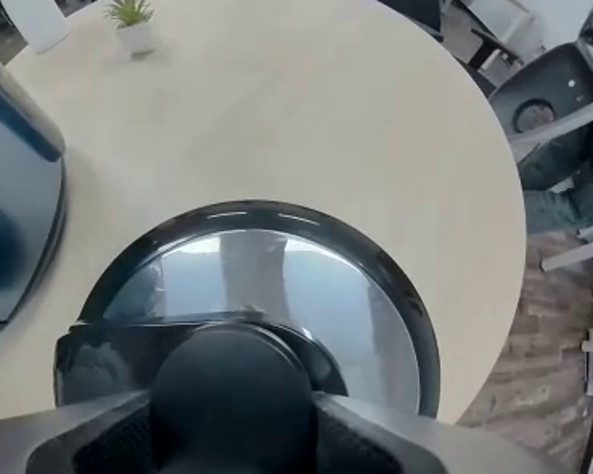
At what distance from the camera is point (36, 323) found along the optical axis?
4.93 inches

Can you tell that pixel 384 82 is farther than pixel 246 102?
Yes

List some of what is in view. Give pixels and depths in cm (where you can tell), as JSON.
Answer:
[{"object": "black knob", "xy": [232, 397], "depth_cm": 8.2}, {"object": "lid", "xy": [264, 267]}]

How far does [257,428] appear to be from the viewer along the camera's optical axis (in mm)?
79

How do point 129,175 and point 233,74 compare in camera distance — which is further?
point 233,74

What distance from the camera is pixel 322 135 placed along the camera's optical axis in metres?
0.242

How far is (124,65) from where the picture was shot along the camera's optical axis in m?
0.258

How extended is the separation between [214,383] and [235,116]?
0.242 m

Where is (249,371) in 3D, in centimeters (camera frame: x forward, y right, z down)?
(8.7, -1.7, 5.4)

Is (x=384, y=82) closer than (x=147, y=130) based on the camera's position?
No

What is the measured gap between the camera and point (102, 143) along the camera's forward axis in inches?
7.99

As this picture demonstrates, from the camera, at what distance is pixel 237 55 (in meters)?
0.280

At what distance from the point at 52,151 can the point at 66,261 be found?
0.317 ft

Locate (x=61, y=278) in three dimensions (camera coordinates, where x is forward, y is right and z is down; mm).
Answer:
(146, -201, 30)

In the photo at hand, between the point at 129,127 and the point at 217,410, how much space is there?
278 millimetres

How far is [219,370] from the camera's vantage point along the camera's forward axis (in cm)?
8.4

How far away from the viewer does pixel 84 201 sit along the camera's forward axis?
0.176m

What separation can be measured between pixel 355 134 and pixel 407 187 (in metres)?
0.073
